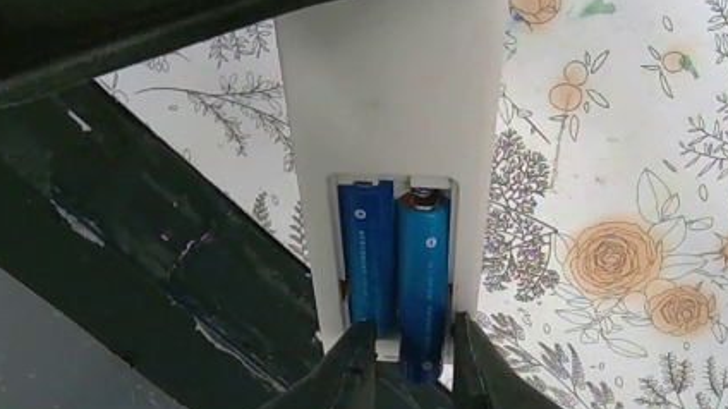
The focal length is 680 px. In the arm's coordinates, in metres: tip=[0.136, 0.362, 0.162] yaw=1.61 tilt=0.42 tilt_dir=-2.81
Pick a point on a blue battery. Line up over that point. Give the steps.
Blue battery: pixel (423, 210)
Where the gripper would land: (415, 334)
Offset right in the picture: about 0.002 m
Offset up in the picture: about 0.034 m
Picture right, in the arm's axes = (cos(yaw), sin(yaw)) = (cos(1.61), sin(1.61)) = (-0.039, 0.999)
Picture up, in the arm's axes = (-sin(yaw), cos(yaw)) = (-0.999, -0.039)
Move = offset right * picture right + offset up * picture up = 0.002 * (-0.039, 0.999) + 0.034 * (-0.999, -0.039) = (-0.034, 0.001) m
Goal = tip + move = (0.136, 0.362) + (-0.034, 0.001) = (0.102, 0.363) m
Length of the move = sqrt((-0.034)^2 + 0.001^2) = 0.034 m
Lined up to begin with (within 0.02 m)? 0.034 >= 0.02, so no
